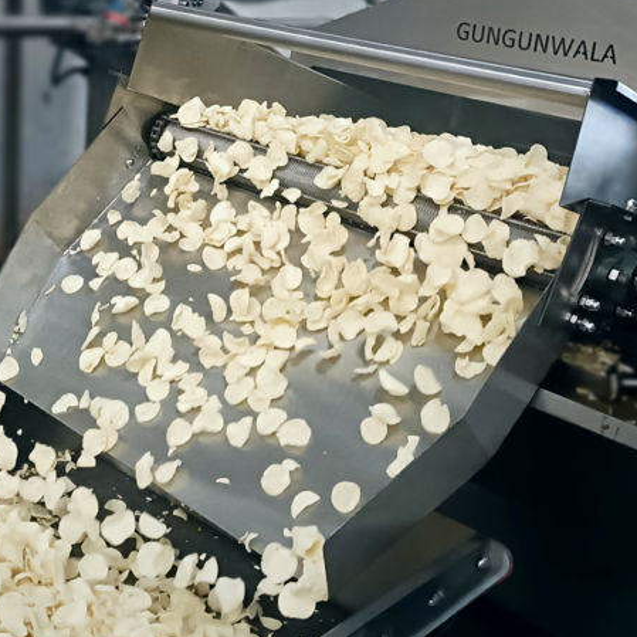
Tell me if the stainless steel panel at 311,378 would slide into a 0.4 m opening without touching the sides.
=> No.
